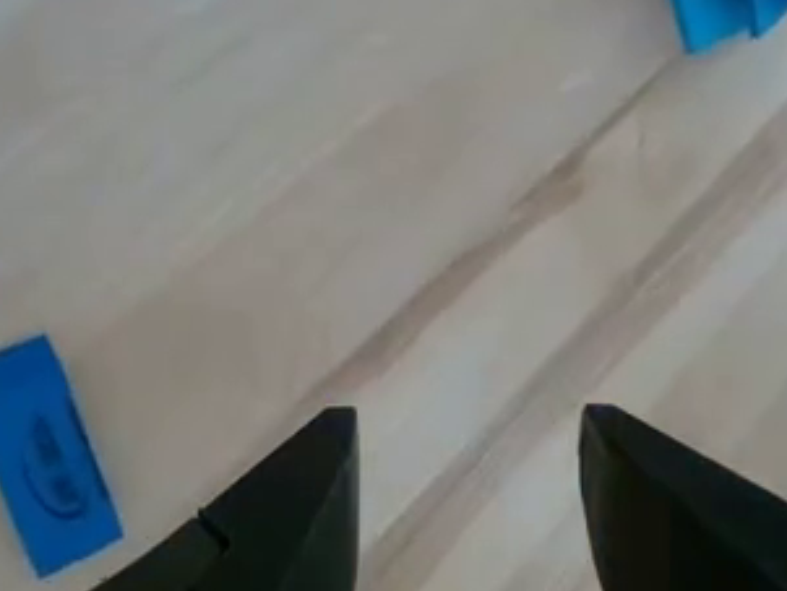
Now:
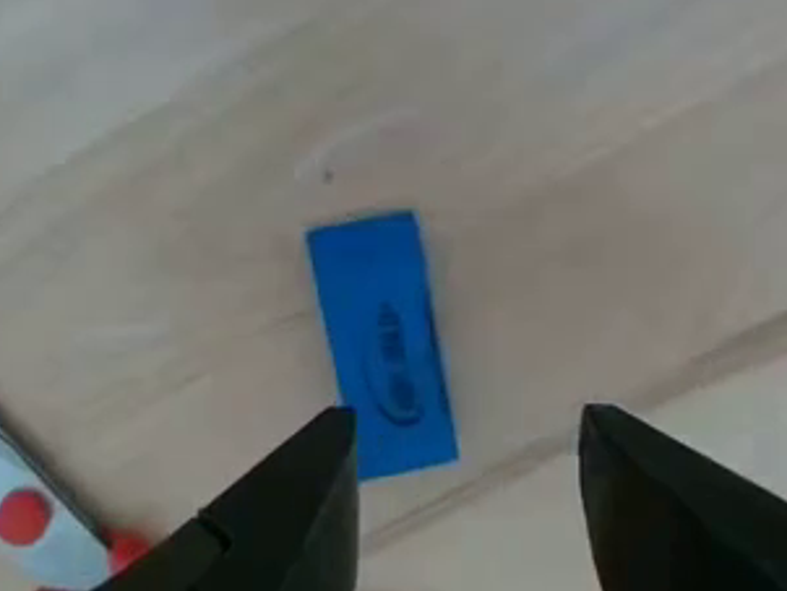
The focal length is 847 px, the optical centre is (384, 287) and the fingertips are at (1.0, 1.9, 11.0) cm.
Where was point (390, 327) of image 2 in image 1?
[44, 435]
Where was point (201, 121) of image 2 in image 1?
out of view
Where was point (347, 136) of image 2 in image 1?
out of view
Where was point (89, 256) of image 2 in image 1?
out of view
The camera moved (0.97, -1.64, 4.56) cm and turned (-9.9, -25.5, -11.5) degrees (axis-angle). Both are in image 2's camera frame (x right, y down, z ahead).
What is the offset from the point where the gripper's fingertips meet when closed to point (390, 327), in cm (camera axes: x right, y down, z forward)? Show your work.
Same point in image 1: (44, 435)
Lens distortion: small
Corrected for the turn = (44, 435) rotated by (9.9, 25.5, 11.5) degrees = (431, 252)
Parallax in y = 252 - 327 = -75 px
Pixels from centre = 252 - 287 = -35 px
Depth = (focal length * move down - pixels from centre * move ahead) / parallax = (847 * (-1.64) - (-35) * 4.56) / (-75) = (-1389.08 - (-159.6)) / (-75) = -1229.48 / (-75) = 16.4 cm
Right of the camera = (x - centre x) * depth / focal length = (390 - 384) * 16.4 / 847 = 0.1 cm
Down from the camera = (y - centre y) * depth / focal length = (327 - 287) * 16.4 / 847 = 0.8 cm
Offset = (right, down, depth) - fingertips = (0.1, 0.8, 16.4) - (1.0, 1.9, 11.0) = (-0.9, -1.1, 5.4) cm
Between the fingers? no
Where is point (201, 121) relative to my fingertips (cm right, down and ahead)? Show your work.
Same point in image 1: out of view, so can't triangulate
Depth ≈ 15.3 cm
Right of the camera = (x - centre x) * depth / focal length = (201 - 384) * 15.3 / 847 = -3.3 cm
Down from the camera = (y - centre y) * depth / focal length = (121 - 287) * 15.3 / 847 = -3.0 cm
Offset = (right, down, depth) - fingertips = (-3.3, -3.0, 15.3) - (1.0, 1.9, 11.0) = (-4.3, -4.9, 4.3) cm
Between the fingers? no
